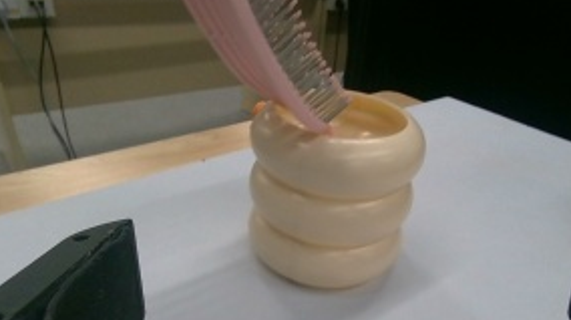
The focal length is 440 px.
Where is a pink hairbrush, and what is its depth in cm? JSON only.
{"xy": [252, 23], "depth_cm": 17.2}
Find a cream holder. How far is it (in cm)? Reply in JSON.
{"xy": [332, 192], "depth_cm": 23.0}
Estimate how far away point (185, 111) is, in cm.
225.0
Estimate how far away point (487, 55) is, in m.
1.012
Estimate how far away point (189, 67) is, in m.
1.558
